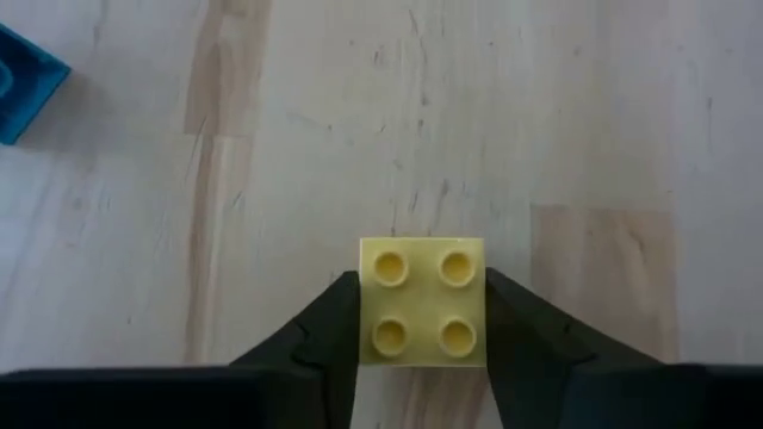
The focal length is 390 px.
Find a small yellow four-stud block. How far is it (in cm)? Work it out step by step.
Location: (422, 302)
Opposite edges: (422, 237), (422, 366)
Size in pixels = 366 - 237 = 129 px
True size ~ 3.2 cm
Distance from the camera = focal length * true size / size in pixels = 390 * 3.2 / 129 = 9.7 cm
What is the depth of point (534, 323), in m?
0.072
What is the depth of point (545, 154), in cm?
12.0
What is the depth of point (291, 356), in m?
0.061
